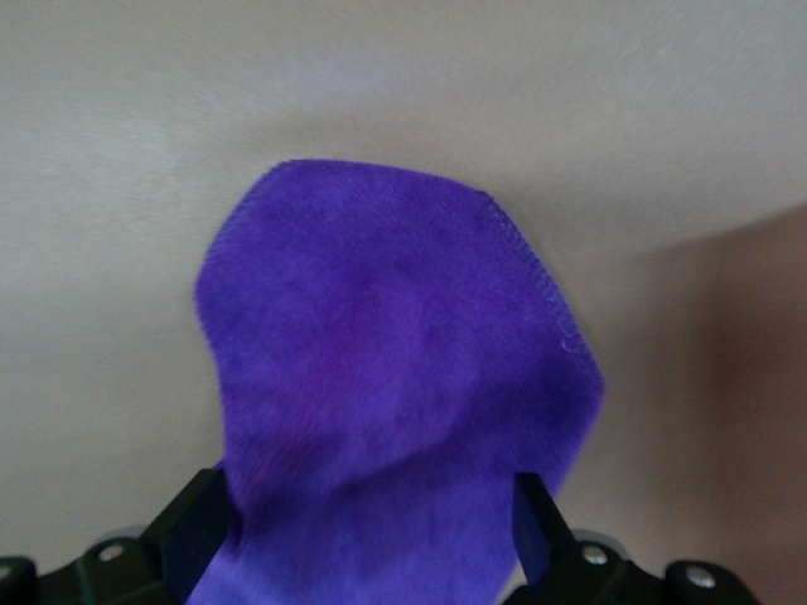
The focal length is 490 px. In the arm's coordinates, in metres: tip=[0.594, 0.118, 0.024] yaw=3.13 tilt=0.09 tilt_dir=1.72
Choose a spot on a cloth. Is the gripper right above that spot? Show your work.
Cloth: pixel (405, 362)
Where the gripper would land: (375, 464)
Error right in the picture ≈ 0.012 m
Error up in the picture ≈ 0.037 m
Picture right, in the arm's axes = (cos(yaw), sin(yaw)) = (cos(3.13), sin(3.13)) = (-1.000, 0.012)
Picture up, in the arm's axes = (-sin(yaw), cos(yaw)) = (-0.012, -1.000)
Move = error right * picture right + error up * picture up = 0.012 * (-1.000, 0.012) + 0.037 * (-0.012, -1.000) = (-0.012, -0.037) m
New position = tip + move = (0.594, 0.118) + (-0.012, -0.037) = (0.582, 0.081) m
Distance to move = sqrt((-0.012)^2 + (-0.037)^2) = 0.039 m
Lined up (within 0.02 m)? 0.039 >= 0.02, so no
